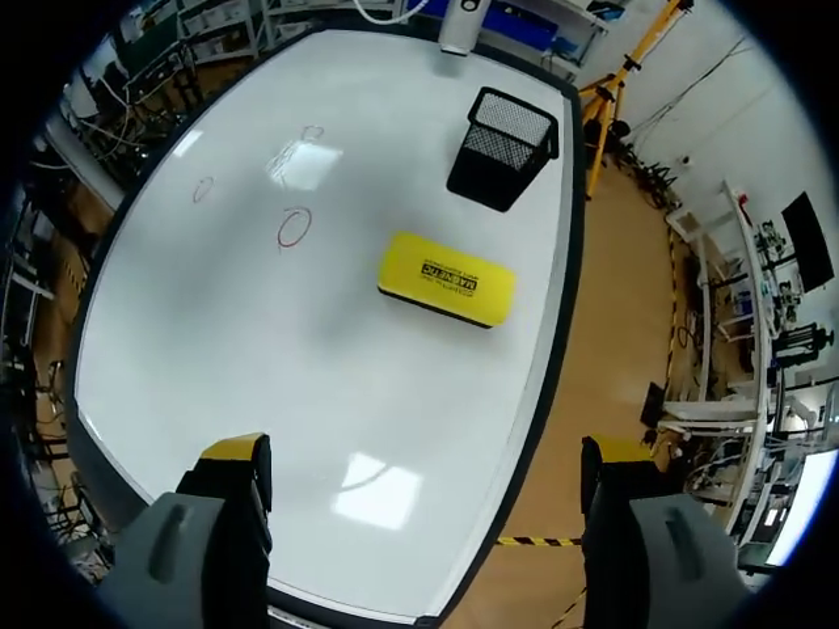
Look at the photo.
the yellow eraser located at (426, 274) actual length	11 centimeters.
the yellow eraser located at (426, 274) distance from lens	21 centimeters.
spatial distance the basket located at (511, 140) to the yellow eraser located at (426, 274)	13 centimeters.
